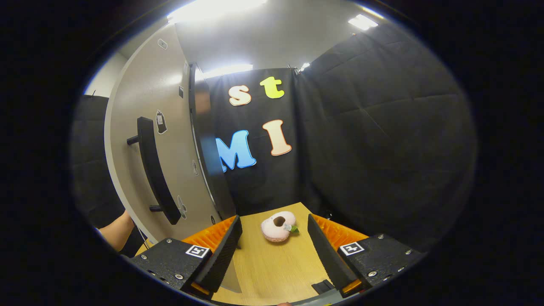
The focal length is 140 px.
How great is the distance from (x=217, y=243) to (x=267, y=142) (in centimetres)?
93.0

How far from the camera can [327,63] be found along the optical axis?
2.289 feet

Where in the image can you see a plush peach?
(279, 226)

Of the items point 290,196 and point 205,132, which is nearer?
point 205,132

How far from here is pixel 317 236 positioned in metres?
0.10

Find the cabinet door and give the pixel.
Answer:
[165, 140]

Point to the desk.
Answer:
(272, 267)

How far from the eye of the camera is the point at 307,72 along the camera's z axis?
909 millimetres

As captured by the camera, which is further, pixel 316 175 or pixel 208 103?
pixel 316 175

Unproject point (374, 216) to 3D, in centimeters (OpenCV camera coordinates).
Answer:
(53.9, 35.9, 50.2)

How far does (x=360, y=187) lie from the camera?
615 mm

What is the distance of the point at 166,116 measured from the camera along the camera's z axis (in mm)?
198

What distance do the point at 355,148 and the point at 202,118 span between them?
29.40 inches

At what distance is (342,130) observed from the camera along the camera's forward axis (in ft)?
2.35

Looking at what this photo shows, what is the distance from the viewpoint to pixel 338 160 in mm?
764

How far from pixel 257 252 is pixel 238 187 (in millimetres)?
573

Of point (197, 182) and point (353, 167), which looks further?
point (353, 167)

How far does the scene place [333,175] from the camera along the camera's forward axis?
80.4 centimetres

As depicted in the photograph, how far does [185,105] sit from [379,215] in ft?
3.19

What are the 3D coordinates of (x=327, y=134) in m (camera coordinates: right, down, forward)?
(0.357, -0.163, 0.835)
